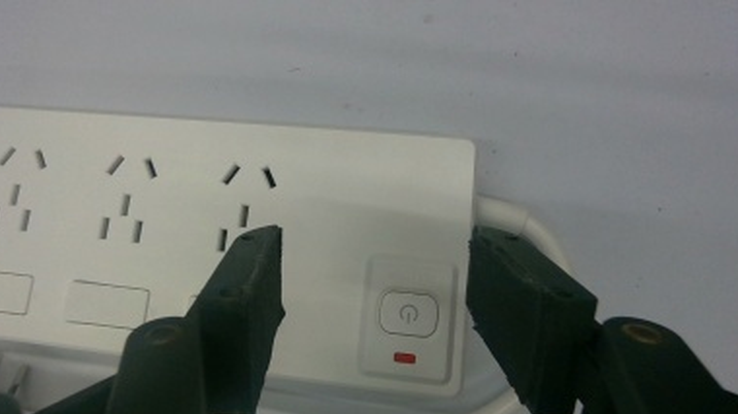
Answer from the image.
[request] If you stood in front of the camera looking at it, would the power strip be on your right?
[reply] Yes.
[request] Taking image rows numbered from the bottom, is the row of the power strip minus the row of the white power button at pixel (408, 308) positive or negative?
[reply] Positive.
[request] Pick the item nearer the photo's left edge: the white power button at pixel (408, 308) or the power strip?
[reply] The power strip.
